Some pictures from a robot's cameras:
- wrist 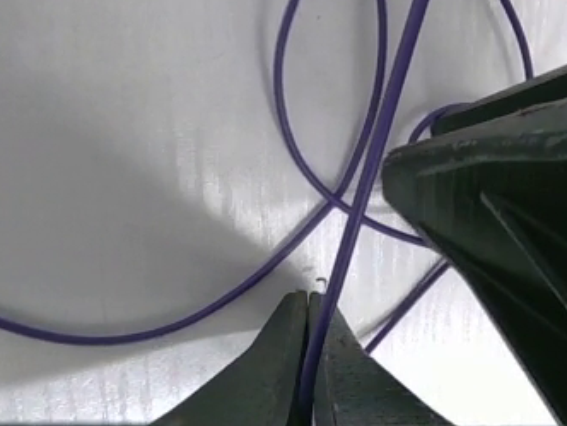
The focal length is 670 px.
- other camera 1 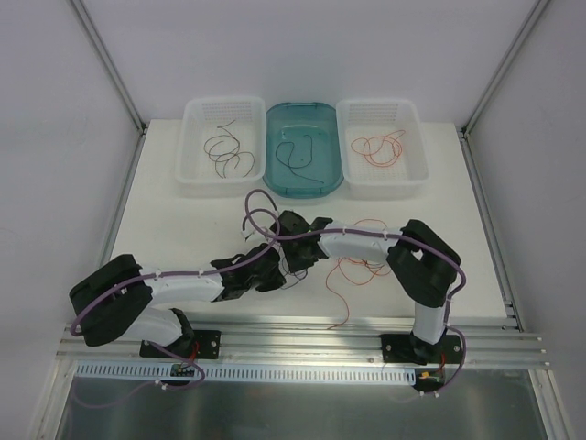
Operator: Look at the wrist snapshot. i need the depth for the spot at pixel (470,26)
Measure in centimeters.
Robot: 14.8 cm.
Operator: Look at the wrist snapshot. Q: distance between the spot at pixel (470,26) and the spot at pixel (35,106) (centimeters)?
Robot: 9.3 cm.
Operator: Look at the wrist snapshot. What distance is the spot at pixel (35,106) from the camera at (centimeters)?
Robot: 11.3 cm.
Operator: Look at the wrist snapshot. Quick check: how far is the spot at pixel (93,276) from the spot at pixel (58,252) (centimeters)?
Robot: 0.8 cm.
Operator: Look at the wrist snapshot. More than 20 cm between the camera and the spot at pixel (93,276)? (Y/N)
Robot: N.
